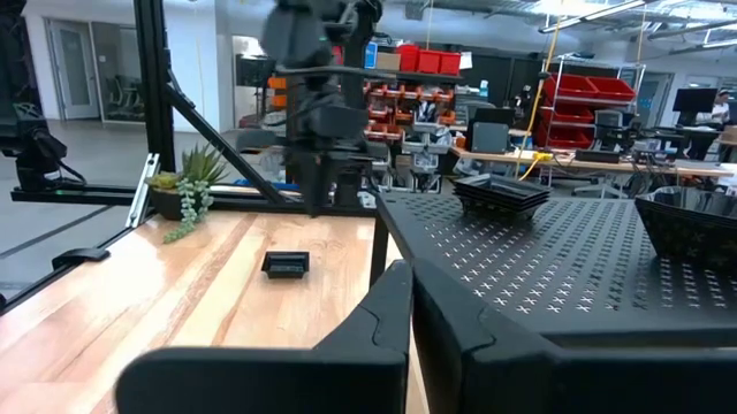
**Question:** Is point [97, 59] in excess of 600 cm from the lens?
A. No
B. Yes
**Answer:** A

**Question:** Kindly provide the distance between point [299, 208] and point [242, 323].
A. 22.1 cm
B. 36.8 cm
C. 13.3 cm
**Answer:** B

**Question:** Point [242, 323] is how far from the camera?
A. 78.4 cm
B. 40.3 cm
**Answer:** B

